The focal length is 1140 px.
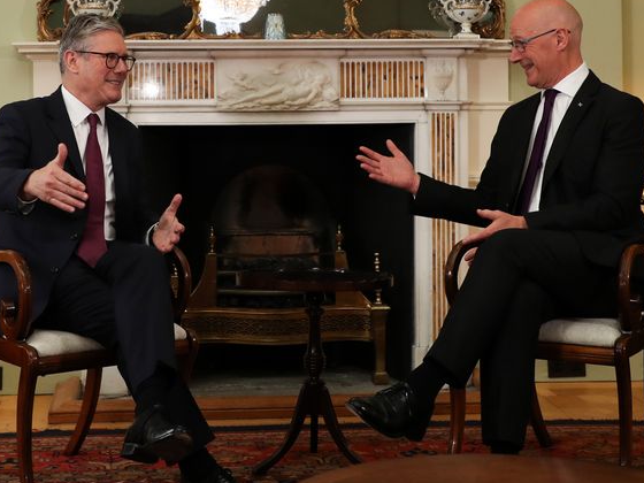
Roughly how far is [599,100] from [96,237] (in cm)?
152

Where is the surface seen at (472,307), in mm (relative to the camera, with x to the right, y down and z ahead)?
(391, 172, 2985)

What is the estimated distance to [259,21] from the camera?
4.59 m

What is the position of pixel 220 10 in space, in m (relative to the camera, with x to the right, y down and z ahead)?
(-0.41, -0.93, 4.59)

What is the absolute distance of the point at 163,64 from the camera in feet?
14.9

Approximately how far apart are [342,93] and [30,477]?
7.11 ft

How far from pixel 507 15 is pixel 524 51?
1.38 metres

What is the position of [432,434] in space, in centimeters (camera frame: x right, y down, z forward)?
(38, 66, 392)

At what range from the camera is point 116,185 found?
135 inches

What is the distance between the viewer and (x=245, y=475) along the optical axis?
335 cm

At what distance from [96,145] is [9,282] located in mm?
509

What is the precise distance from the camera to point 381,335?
4.76m

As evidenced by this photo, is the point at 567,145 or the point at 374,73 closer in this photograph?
the point at 567,145

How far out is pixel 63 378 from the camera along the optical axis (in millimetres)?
4715

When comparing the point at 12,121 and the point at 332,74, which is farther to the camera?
the point at 332,74

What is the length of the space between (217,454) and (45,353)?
31.6 inches

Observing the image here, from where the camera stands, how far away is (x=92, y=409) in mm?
3626

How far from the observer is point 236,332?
4.76 metres

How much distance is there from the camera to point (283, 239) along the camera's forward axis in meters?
4.98

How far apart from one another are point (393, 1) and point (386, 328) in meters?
1.40

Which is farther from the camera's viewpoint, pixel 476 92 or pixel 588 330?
pixel 476 92
